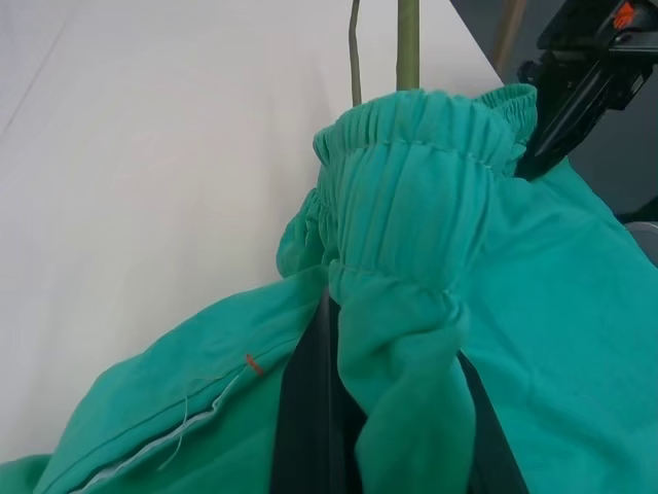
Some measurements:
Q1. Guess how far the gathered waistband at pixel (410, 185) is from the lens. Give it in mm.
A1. 63 mm

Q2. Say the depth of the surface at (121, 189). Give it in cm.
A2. 26.4 cm

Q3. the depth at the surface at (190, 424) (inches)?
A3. 3.5 in

